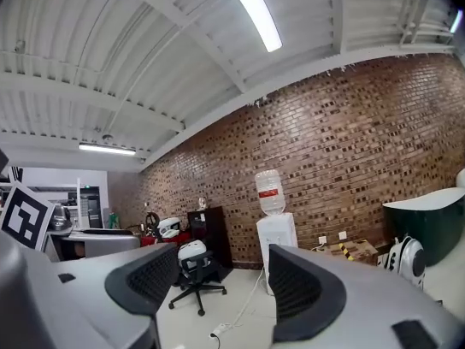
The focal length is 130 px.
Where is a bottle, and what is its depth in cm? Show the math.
Position in the image: (267, 180)
Opposite edges: (258, 195), (282, 190)
Size in pixels = √((282 - 258)² + (195 - 190)²) = 25 px
Actual size ≈ 23.4 cm
Distance = focal length × actual size / size in pixels = 130 × 23.4 / 25 = 121.7 cm
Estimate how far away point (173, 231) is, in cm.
171.5
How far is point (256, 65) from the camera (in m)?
1.545
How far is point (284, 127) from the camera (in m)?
1.532
